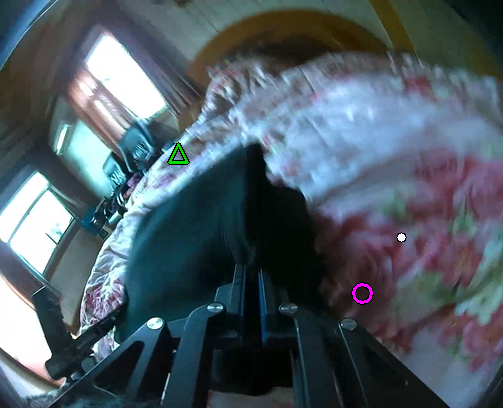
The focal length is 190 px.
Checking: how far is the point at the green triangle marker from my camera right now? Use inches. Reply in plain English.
Estimated at 27.8 inches.
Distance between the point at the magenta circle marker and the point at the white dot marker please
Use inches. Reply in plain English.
Around 2.0 inches, point to point.
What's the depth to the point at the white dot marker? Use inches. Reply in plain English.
Around 4.3 inches.
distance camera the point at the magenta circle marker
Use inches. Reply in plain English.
Roughly 4.4 inches.
